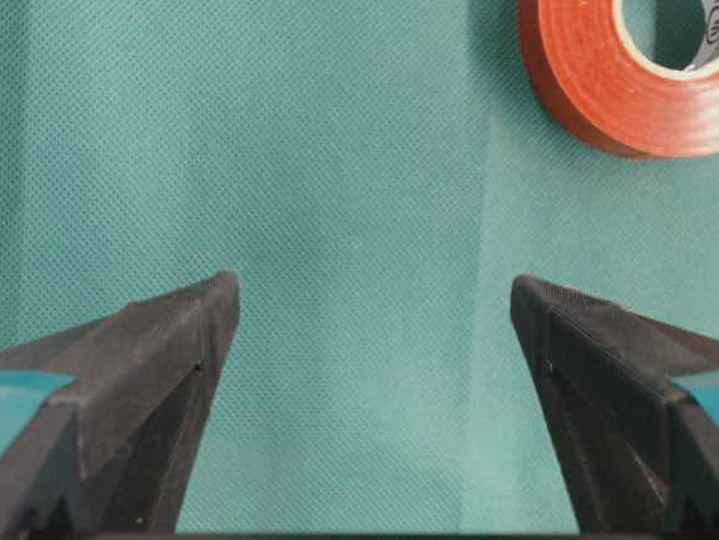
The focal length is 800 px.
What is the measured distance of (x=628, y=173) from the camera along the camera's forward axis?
21.7 cm

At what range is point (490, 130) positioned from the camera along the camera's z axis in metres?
0.212

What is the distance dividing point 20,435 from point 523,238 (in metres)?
0.152

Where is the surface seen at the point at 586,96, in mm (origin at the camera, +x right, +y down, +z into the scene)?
(56, -42, 196)

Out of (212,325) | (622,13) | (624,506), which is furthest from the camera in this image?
(622,13)

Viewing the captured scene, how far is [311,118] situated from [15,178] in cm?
7.5

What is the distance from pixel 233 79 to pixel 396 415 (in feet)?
0.318

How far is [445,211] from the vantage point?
21.2 centimetres

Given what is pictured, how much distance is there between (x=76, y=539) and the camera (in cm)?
8.4

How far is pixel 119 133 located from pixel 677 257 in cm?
15.2

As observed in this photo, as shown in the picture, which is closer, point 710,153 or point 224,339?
point 224,339

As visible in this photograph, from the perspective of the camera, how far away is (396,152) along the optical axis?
0.209 m

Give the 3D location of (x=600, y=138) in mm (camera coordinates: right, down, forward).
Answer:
(61, -33, 203)

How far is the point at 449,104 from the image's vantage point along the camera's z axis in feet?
0.689

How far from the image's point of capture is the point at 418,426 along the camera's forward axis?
0.215 meters

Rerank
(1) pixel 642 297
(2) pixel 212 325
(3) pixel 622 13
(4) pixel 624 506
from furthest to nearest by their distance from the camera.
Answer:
(1) pixel 642 297
(3) pixel 622 13
(2) pixel 212 325
(4) pixel 624 506

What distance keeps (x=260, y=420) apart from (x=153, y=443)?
0.256 ft

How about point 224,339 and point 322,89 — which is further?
point 322,89

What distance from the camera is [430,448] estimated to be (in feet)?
0.707

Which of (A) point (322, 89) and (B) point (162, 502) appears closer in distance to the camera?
(B) point (162, 502)

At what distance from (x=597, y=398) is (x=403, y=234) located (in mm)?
95

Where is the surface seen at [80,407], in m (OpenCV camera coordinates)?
(-0.032, 0.016, 0.091)

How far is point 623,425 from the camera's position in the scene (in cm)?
11.5
